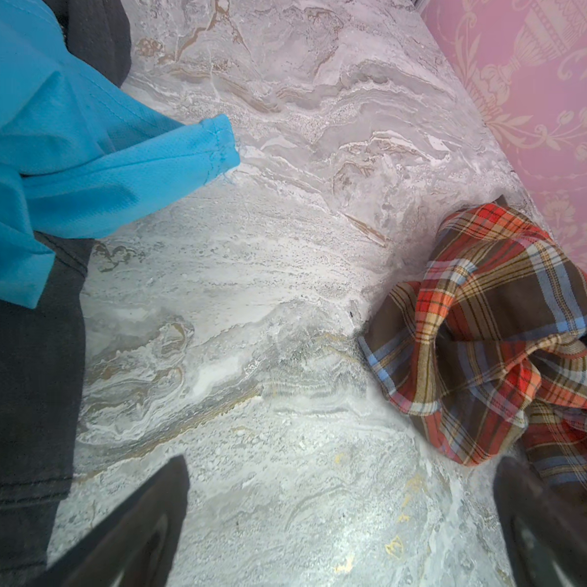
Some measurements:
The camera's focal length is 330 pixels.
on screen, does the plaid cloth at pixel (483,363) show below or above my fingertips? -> The plaid cloth at pixel (483,363) appears above the fingertips in the 2D image.
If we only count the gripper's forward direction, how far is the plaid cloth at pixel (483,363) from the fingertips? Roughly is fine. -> 6 in.
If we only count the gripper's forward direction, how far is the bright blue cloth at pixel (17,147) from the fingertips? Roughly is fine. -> 3 in.
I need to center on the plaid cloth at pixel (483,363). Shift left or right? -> My answer: right.
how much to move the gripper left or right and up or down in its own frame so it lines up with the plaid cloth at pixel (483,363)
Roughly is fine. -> Go 4 in right and 3 in down.
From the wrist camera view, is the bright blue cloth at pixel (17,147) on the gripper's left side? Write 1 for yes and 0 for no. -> 1
